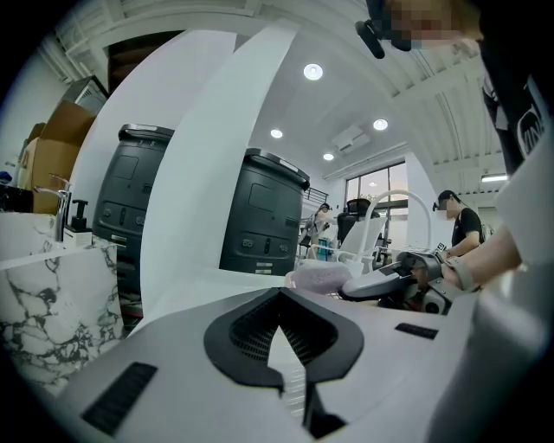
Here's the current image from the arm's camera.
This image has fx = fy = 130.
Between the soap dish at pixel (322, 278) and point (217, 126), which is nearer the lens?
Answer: The soap dish at pixel (322, 278).
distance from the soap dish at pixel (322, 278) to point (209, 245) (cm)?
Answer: Approx. 27.4 centimetres.
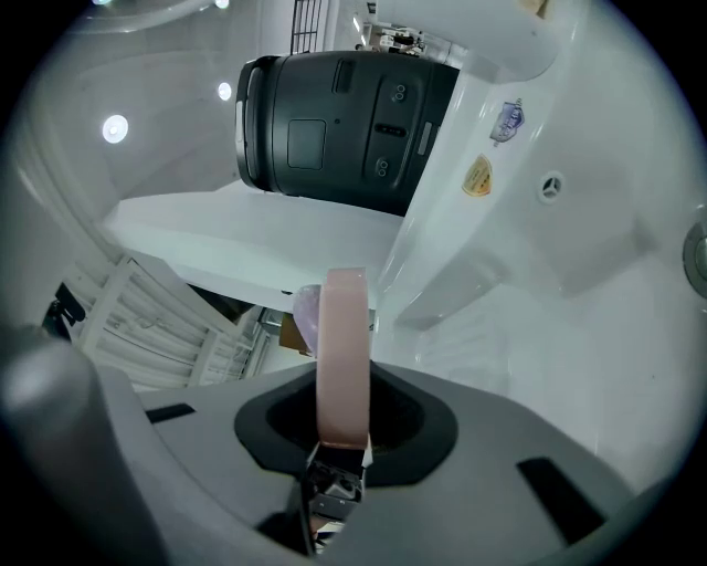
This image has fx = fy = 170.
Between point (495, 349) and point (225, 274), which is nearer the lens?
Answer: Point (495, 349).
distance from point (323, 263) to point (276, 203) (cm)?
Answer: Approx. 28.1 centimetres.
